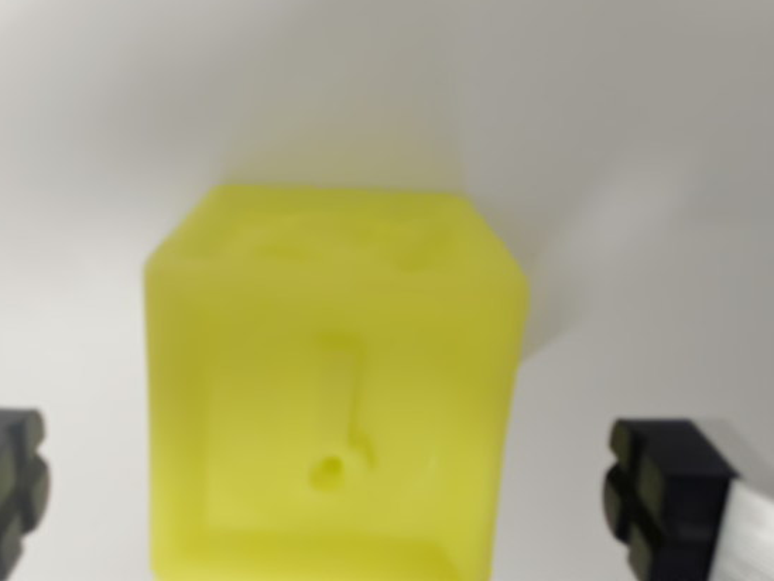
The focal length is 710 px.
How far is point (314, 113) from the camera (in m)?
0.146
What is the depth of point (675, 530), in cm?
9.7
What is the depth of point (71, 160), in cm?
14.9
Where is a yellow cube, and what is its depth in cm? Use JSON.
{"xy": [336, 330], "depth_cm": 10.2}
